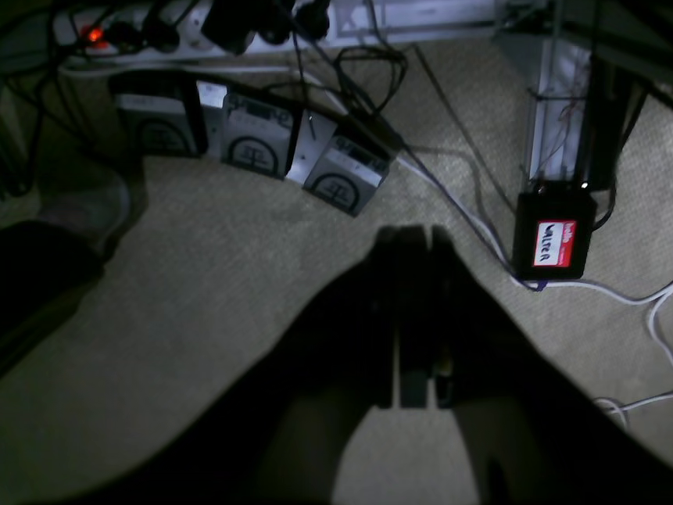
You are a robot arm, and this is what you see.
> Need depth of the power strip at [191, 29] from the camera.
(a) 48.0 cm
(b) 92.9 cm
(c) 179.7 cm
(a) 48.0 cm
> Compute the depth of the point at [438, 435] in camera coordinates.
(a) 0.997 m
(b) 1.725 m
(a) 0.997 m
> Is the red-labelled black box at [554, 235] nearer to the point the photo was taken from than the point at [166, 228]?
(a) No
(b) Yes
(b) Yes
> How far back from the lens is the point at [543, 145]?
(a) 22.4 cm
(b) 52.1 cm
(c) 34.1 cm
(b) 52.1 cm
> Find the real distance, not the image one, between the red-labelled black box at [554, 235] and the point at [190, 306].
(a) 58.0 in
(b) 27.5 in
(b) 27.5 in
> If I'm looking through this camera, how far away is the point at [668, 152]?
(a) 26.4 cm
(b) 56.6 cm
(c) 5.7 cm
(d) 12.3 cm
(b) 56.6 cm
